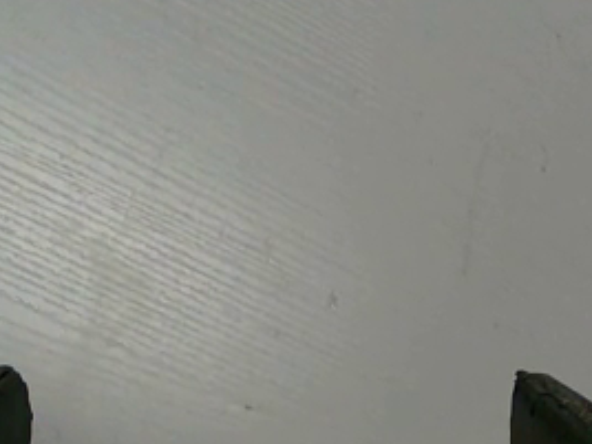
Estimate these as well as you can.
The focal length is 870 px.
Where along the depth axis is the point at (482, 403), counting from the camera, in centimetres?
Answer:
35.2 centimeters
The point at (272, 263) from the point at (252, 144), distance, in centimetres?
Answer:
4.4 centimeters
Depth to the point at (272, 263), please. Report lengths in centimetres.
Answer:
31.5 centimeters
i need the depth for the point at (383, 438)
Report lengths in centimetres.
Answer:
32.9 centimeters
